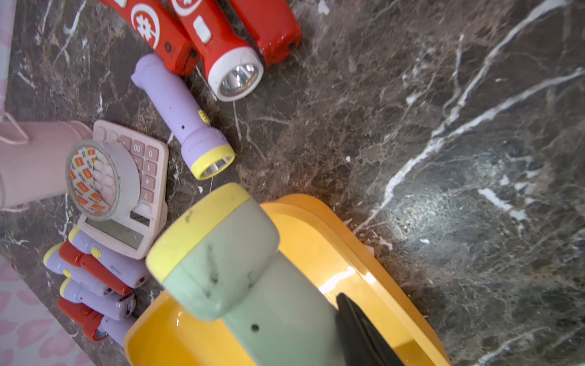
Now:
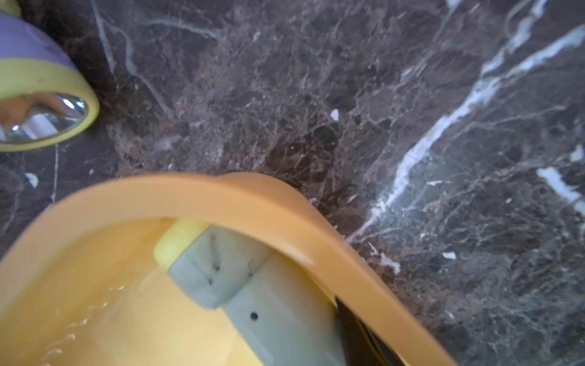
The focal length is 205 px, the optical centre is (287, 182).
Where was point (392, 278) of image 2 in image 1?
[388, 252]
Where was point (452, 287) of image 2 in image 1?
[429, 262]
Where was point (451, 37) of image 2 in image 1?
[411, 118]
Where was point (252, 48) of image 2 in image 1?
[305, 128]
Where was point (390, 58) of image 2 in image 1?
[377, 130]
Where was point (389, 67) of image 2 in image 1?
[376, 135]
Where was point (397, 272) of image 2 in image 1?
[390, 249]
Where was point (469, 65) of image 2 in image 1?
[424, 132]
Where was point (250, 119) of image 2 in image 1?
[303, 161]
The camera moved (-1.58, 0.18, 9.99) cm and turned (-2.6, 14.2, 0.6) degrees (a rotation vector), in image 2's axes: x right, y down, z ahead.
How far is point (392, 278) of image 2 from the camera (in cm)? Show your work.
Match in image 1: (388, 252)
Lens distortion: small, but non-square pixels can throw off triangulation
Estimated depth ≈ 12.3 cm
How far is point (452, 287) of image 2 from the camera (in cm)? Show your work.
Match in image 1: (429, 262)
Lens distortion: small, but non-square pixels can throw off triangulation
Estimated depth ≈ 12.2 cm
